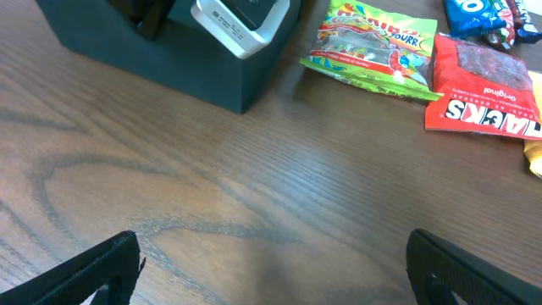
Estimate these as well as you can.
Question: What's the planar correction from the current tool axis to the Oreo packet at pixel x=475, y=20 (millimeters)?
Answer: Right: 263mm, then up: 79mm.

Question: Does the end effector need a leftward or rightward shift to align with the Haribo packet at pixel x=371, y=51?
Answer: Right.

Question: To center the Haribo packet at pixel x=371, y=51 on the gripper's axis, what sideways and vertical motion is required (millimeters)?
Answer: Right: 108mm, then up: 47mm.

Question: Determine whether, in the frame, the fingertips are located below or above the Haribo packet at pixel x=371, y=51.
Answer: Below.

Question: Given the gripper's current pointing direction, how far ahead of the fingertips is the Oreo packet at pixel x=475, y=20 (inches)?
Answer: Approx. 12.5in.

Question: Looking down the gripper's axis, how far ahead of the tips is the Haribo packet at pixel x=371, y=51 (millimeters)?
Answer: Approx. 239mm.

